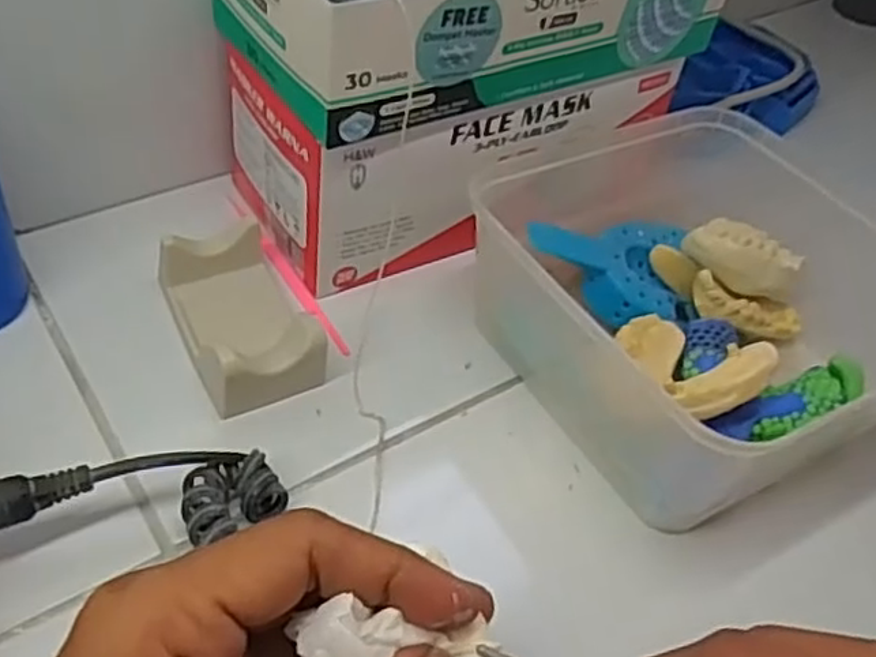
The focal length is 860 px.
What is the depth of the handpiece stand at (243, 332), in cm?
36.4
